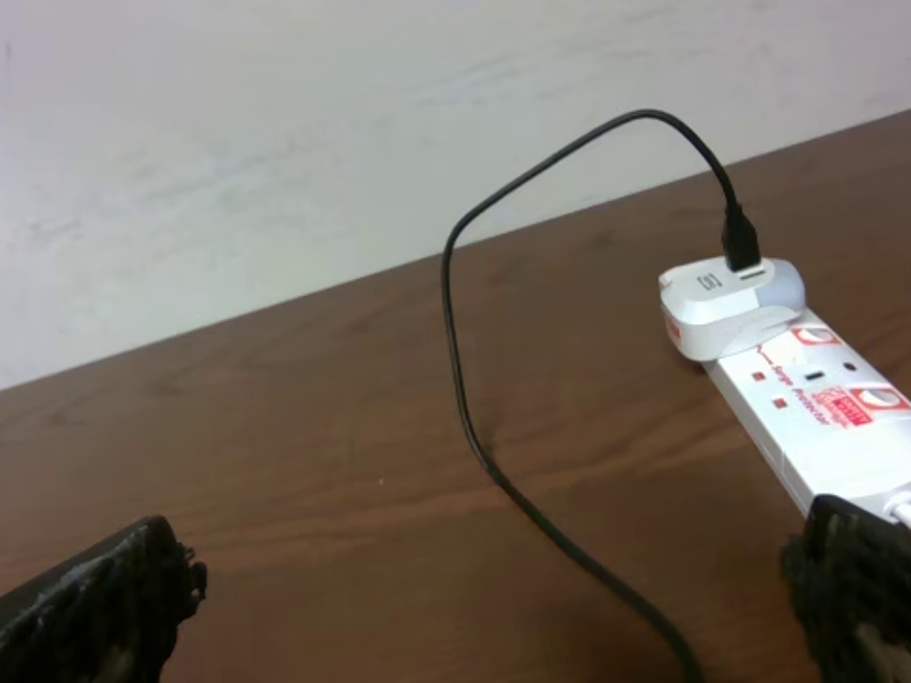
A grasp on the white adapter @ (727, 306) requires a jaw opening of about 4.8cm.
